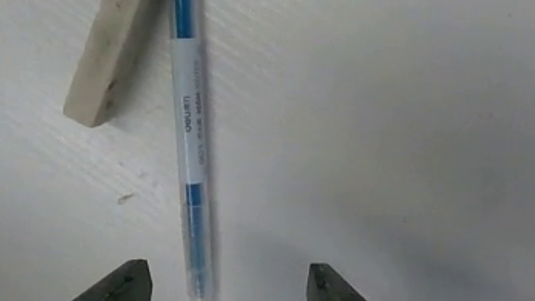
Ignoring sideways offset, the tan eraser near (123, 20) is ahead of the fingertips along the approach axis by 8 cm.
The lateral offset of the tan eraser near (123, 20) from the gripper fingertips is 3 cm left.
The Euclidean distance from the gripper fingertips to the thin blue pen near (185, 13) is 9 cm.
